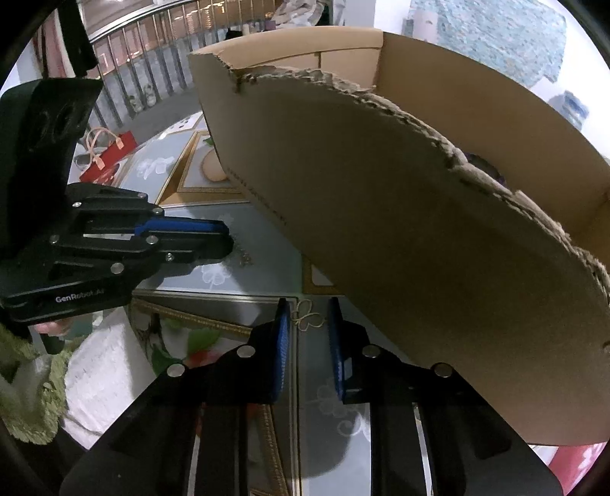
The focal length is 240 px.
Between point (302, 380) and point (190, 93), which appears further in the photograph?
point (190, 93)

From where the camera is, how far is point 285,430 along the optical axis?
0.093 m

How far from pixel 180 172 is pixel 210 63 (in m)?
0.149

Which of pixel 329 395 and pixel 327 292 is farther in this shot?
pixel 327 292

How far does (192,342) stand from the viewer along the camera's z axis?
0.118 meters

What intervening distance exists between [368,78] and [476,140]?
0.138 m

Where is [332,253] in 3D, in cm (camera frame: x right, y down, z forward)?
(0.9, 0.1, 10.7)

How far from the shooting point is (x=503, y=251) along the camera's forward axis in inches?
1.35

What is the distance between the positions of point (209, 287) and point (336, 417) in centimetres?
10.6

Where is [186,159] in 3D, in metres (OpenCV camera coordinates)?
(-0.133, -0.096, 0.209)

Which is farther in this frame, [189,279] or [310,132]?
[189,279]

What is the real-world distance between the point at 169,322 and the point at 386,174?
145 mm

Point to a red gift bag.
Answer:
(111, 160)

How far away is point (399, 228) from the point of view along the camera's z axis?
0.191 feet

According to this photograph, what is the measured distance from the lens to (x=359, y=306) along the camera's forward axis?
0.123 meters

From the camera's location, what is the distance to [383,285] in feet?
0.280

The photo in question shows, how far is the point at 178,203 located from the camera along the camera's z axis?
17.5 centimetres

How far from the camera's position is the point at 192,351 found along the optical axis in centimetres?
11.5
